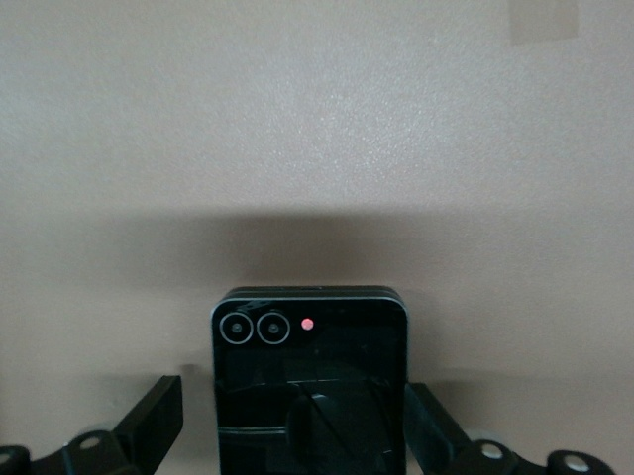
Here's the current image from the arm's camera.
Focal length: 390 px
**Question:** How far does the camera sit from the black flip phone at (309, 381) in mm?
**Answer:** Around 133 mm.

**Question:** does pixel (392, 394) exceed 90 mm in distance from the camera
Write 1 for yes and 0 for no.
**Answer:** 1

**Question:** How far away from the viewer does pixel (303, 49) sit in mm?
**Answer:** Around 136 mm.

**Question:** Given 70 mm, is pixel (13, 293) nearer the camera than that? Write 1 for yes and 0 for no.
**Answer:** 0

